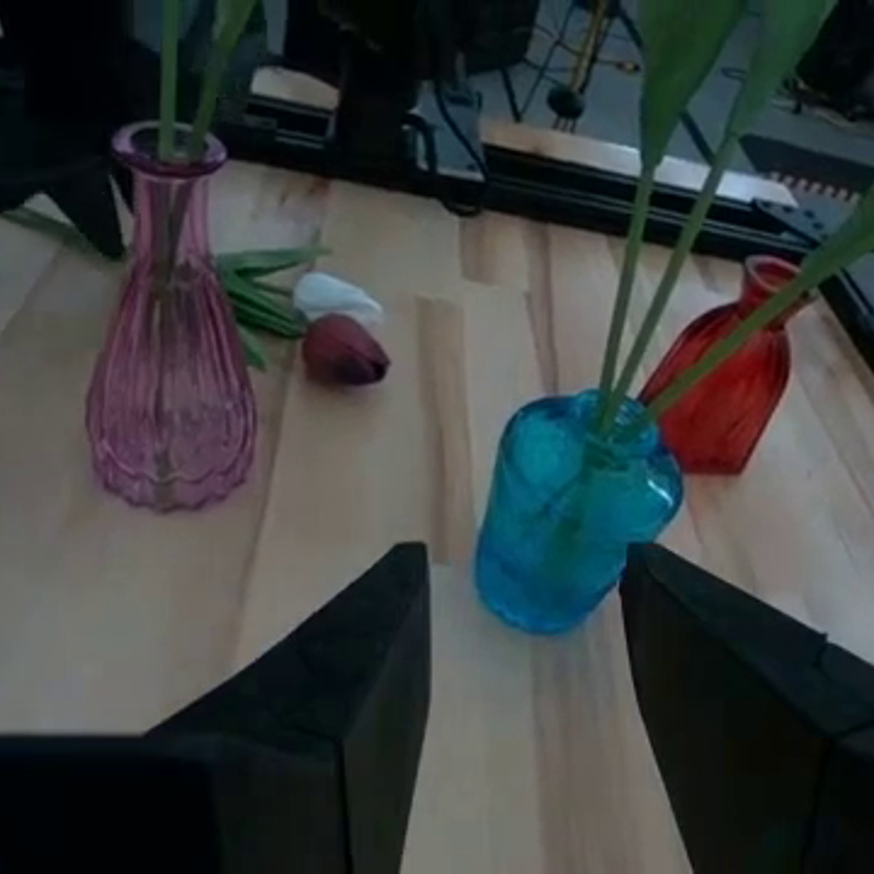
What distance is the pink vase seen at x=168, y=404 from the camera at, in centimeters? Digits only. 29.7
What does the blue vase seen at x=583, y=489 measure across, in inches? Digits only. 2.5
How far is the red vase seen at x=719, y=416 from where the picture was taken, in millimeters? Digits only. 393
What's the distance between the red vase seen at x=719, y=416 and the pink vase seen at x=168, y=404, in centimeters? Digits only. 25.8
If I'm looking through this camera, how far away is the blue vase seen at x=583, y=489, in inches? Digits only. 10.7
